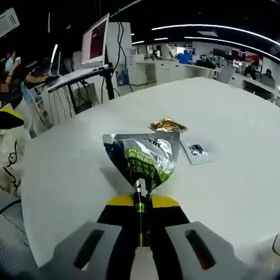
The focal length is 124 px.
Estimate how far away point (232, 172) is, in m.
0.159
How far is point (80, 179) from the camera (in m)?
0.177
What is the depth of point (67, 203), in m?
0.141
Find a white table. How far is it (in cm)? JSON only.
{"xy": [239, 175], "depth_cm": 15.2}
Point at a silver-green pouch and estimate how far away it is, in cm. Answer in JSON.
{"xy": [144, 158], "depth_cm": 12.8}
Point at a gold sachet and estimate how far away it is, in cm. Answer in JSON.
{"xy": [167, 125], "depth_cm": 27.8}
